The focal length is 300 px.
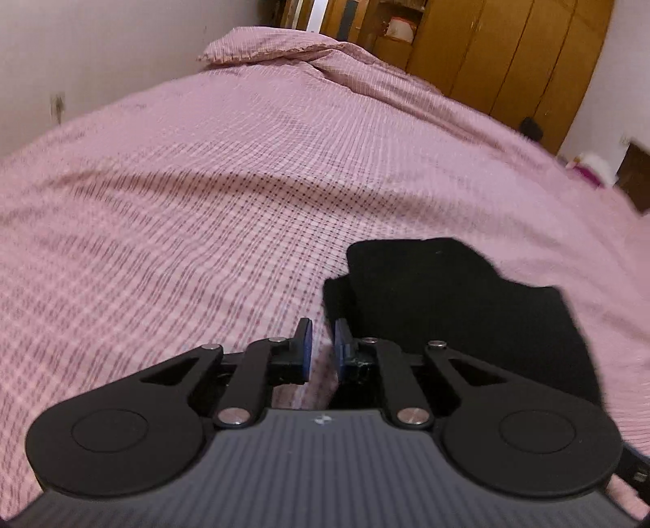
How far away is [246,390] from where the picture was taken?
72 mm

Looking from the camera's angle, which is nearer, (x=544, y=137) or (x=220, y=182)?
(x=220, y=182)

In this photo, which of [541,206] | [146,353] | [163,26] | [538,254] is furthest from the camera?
[163,26]

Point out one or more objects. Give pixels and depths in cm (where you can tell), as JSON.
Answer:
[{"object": "pink checked bedspread", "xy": [203, 195], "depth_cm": 25.4}, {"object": "flat black knit garment", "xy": [455, 309]}]

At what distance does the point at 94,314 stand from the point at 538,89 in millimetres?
3056

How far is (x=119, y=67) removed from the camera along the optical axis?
1052 millimetres

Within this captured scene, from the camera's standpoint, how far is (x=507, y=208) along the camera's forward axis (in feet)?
1.279

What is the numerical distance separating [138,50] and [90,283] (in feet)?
5.498

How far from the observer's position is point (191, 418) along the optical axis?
0.058 metres

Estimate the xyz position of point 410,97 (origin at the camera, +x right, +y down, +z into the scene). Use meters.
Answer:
(0.236, -0.435, 0.715)

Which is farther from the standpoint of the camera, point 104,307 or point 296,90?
point 296,90

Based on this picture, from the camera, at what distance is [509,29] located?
1608 millimetres

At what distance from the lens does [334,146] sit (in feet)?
1.249

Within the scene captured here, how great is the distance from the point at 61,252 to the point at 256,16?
2.726 meters

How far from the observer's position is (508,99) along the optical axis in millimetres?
2001

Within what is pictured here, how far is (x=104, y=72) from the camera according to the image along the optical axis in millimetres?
974

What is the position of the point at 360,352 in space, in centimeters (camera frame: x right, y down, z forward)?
(1.4, 3.4, 10.5)

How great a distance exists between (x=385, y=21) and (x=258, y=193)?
284.5 centimetres
